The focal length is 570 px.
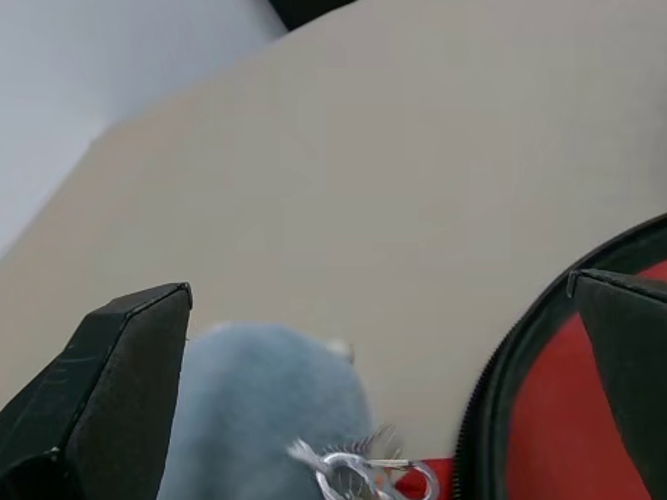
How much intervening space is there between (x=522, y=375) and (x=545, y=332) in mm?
15

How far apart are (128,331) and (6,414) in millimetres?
18

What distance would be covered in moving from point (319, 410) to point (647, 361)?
90 mm

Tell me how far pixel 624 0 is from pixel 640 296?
0.319 m

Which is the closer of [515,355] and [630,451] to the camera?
[630,451]

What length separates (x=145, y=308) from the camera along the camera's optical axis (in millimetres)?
85

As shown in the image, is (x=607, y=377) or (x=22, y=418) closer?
(x=22, y=418)

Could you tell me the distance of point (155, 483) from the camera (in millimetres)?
83

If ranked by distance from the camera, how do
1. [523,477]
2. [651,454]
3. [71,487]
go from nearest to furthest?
[71,487]
[651,454]
[523,477]

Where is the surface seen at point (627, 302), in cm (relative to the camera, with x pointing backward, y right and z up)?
(-9.0, 4.7, -0.8)

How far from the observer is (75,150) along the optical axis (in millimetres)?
773

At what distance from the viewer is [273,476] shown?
5.45 inches

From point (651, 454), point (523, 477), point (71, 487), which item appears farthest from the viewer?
point (523, 477)

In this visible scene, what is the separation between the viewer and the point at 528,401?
0.527 ft

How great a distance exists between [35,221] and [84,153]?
0.142 metres

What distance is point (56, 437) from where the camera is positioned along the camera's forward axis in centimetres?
6.0

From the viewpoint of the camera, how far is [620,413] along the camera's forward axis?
0.303 ft

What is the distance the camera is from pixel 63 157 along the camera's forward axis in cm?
75.7

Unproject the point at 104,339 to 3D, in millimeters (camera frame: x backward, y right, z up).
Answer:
(-74, -30, -12)

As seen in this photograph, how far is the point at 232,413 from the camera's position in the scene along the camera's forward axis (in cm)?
13.5

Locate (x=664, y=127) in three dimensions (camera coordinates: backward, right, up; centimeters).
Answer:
(-24.4, 14.5, 5.4)

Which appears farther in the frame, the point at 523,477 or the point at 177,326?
the point at 523,477

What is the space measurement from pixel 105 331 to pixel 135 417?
0.49 inches
